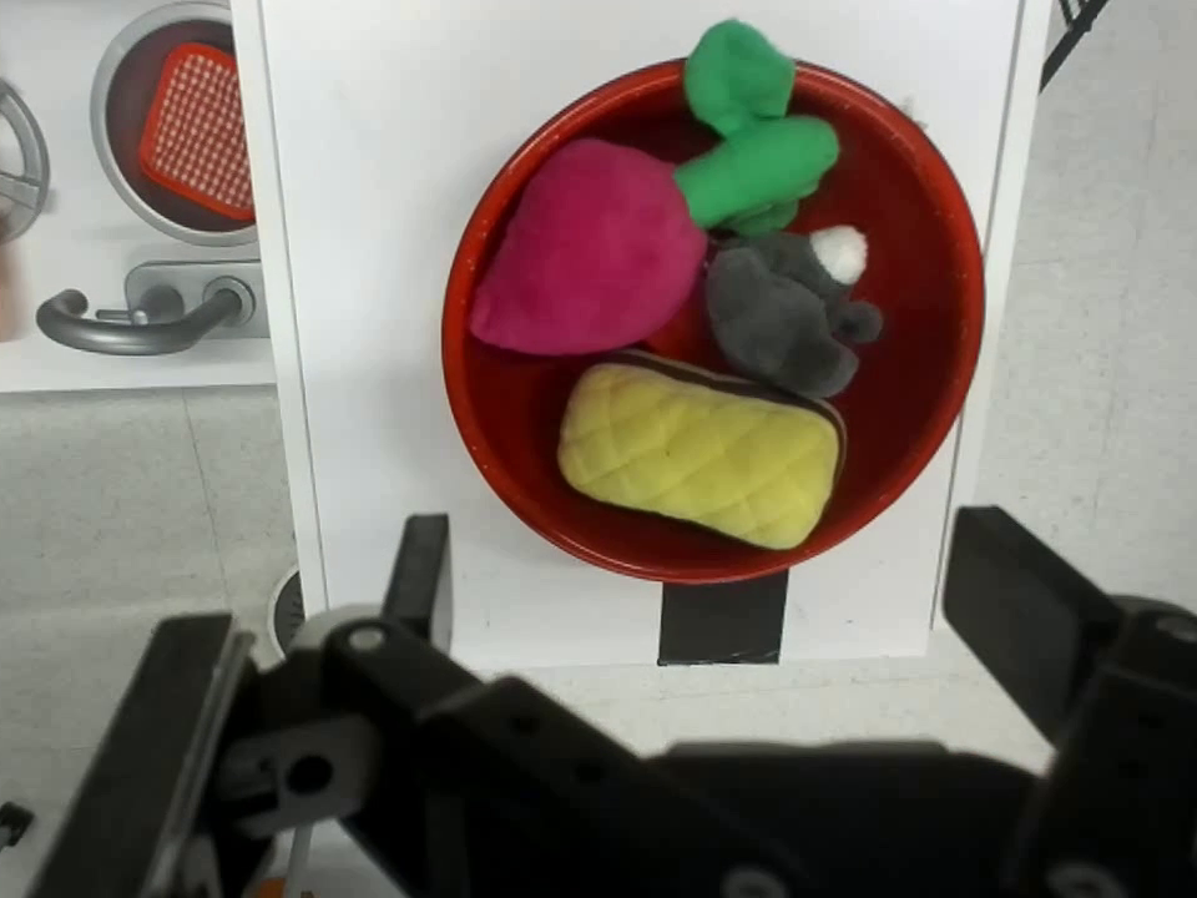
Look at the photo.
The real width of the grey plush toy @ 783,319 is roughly 46 mm.
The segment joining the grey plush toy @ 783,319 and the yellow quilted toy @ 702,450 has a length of 45 mm.
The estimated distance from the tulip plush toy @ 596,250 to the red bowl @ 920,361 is 109 mm.
